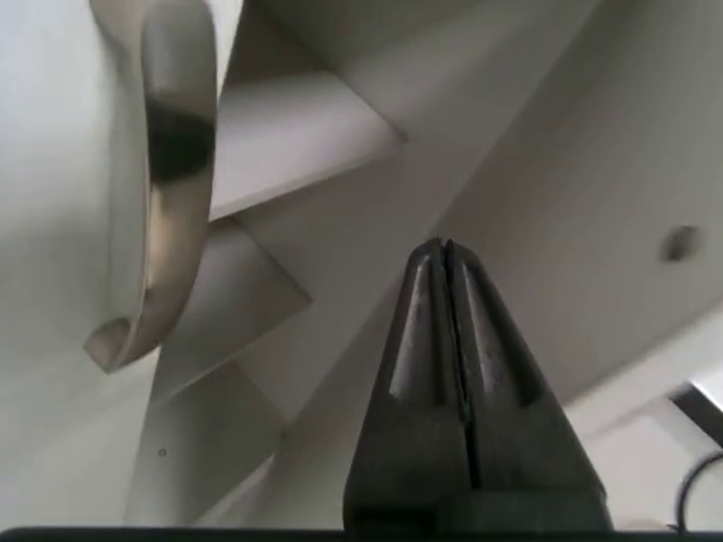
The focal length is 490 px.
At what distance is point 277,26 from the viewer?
36.9 centimetres

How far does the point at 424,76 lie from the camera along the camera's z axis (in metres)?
0.336

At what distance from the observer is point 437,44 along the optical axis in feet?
1.049

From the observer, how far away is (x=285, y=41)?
0.369 meters

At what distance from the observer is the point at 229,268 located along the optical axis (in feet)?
1.746

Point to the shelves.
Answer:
[300, 151]

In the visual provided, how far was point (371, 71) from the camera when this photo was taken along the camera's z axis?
354 mm

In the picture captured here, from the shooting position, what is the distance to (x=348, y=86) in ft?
1.209

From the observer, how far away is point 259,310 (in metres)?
0.516
